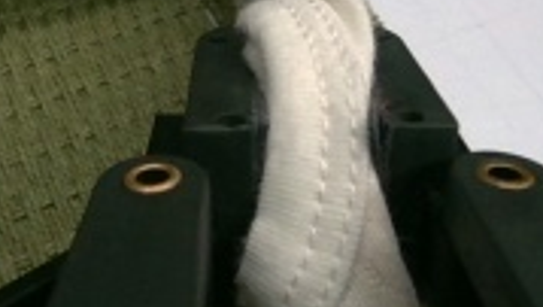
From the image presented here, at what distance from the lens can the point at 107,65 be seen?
1.121ft

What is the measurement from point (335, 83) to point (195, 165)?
1.05 inches

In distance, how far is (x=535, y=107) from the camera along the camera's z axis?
0.388m

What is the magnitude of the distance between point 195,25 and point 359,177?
288 mm

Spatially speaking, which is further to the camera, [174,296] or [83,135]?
[83,135]

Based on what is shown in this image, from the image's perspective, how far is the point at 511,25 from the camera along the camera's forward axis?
417mm

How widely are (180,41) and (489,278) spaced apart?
306 mm

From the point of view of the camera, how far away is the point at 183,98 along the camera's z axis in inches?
13.44

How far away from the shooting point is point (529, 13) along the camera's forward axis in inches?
16.74

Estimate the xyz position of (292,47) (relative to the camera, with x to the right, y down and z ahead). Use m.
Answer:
(0.003, -0.016, 0.099)

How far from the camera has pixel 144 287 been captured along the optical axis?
0.063 meters

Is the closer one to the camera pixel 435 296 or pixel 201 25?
pixel 435 296

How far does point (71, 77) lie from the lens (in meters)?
0.335

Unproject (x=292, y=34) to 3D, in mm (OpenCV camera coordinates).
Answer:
(3, -18, 100)

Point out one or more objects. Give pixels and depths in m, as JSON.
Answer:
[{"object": "cloth", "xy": [304, 153], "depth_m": 0.091}]

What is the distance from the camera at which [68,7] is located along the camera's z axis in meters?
0.354

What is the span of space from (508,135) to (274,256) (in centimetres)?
31.9

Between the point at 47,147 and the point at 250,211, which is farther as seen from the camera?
the point at 47,147
